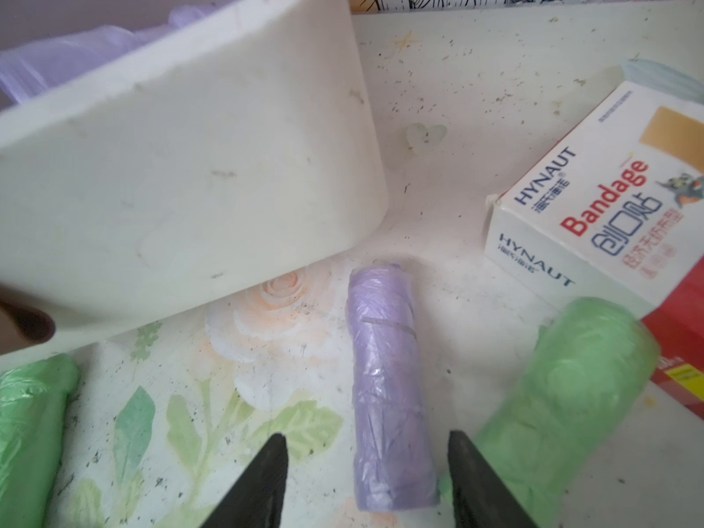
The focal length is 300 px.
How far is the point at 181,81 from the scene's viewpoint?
72 millimetres

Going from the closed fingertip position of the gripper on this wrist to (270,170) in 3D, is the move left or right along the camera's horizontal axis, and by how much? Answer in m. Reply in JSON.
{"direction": "left", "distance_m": 0.030}

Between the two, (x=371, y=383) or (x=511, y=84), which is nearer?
(x=371, y=383)

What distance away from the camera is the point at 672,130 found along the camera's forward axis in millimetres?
136

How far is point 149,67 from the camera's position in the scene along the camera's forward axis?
0.071m

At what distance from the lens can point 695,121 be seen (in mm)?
135

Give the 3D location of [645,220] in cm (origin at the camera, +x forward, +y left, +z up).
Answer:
(12.2, -12.7, 1.7)

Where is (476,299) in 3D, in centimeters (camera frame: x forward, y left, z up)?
(16.9, -7.3, -2.0)

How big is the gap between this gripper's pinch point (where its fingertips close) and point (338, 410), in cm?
7.5

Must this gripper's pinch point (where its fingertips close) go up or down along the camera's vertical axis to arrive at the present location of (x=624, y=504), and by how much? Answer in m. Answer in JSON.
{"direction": "down", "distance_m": 0.039}

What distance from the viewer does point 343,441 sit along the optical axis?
155 mm

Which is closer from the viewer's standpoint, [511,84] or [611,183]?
[611,183]

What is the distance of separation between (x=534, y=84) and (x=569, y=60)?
3.6 centimetres

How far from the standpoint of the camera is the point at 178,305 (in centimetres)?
14.3

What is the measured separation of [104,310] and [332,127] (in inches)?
4.92

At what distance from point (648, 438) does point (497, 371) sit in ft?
0.210

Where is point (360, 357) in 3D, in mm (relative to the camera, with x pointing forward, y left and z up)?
(147, -5, -44)

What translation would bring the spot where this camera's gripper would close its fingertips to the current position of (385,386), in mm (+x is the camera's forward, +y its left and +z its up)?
(42, -10, 1)

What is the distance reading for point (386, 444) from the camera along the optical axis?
0.125 meters

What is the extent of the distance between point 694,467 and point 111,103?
0.758ft

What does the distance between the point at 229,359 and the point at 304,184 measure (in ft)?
0.476

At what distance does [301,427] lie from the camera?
165 mm

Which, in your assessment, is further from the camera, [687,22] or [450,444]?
[687,22]

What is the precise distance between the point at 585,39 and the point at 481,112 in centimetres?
10.9

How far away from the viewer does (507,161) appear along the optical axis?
8.19 inches

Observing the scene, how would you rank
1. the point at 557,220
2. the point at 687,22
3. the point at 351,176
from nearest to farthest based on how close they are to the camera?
the point at 351,176
the point at 557,220
the point at 687,22

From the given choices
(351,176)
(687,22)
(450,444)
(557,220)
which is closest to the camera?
(450,444)
